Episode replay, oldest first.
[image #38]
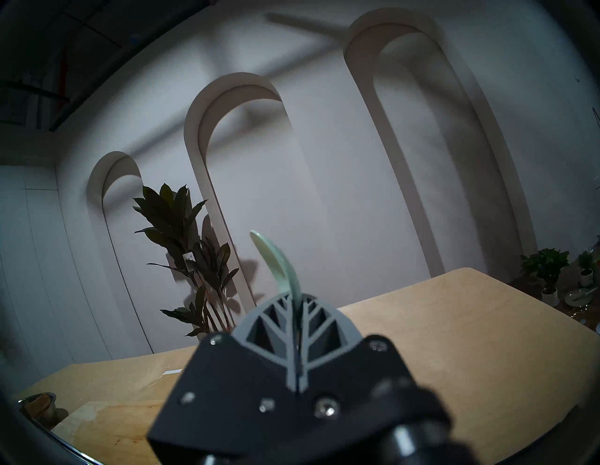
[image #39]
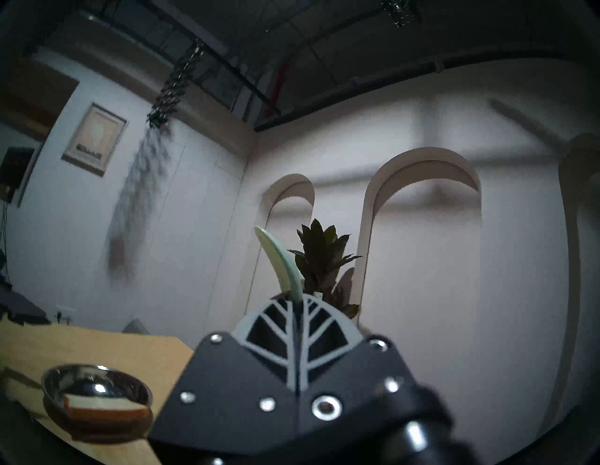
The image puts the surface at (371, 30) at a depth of 2.79 m.
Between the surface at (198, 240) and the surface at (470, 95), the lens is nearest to the surface at (470, 95).
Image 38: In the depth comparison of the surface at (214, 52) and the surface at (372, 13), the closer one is the surface at (372, 13).
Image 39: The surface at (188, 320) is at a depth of 2.41 m.
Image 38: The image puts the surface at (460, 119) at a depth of 1.45 m.
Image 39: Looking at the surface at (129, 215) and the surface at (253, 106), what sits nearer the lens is the surface at (129, 215).
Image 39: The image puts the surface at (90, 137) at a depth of 1.68 m.
